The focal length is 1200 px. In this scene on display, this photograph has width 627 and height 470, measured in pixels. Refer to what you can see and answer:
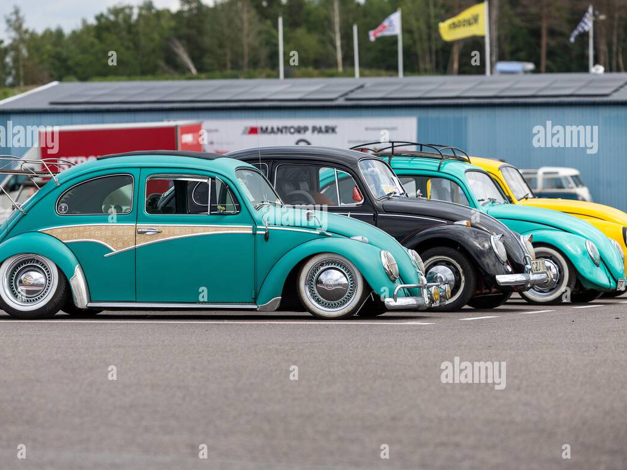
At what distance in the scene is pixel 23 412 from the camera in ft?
22.0

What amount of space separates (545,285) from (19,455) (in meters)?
9.66

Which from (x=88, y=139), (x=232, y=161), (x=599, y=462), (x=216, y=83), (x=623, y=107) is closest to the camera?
(x=599, y=462)

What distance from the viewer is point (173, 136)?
2830 centimetres

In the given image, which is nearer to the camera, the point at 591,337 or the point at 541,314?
the point at 591,337

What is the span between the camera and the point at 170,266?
11.7m

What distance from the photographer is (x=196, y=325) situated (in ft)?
37.3

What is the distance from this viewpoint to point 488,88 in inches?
1607

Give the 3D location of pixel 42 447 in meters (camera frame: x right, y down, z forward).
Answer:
(-1.33, 1.04, 5.83)

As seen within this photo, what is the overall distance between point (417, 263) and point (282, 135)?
28836 mm

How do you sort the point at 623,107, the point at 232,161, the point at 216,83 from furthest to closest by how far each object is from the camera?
the point at 216,83 → the point at 623,107 → the point at 232,161

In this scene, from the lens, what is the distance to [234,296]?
11626mm

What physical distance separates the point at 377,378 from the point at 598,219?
335 inches

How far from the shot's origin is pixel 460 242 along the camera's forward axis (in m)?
12.7

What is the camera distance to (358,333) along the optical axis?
10.4 meters

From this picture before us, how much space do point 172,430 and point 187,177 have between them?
5.87m

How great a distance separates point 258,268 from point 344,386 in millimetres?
4099

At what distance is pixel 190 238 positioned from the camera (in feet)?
38.2

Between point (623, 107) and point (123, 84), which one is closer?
point (623, 107)

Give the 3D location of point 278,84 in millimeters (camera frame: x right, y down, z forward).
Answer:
(-1287, -5548, 44280)

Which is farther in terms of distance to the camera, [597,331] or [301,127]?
[301,127]

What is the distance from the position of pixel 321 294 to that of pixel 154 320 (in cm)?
172

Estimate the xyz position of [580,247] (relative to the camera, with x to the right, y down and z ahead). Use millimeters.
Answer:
(3176, 144, 14316)
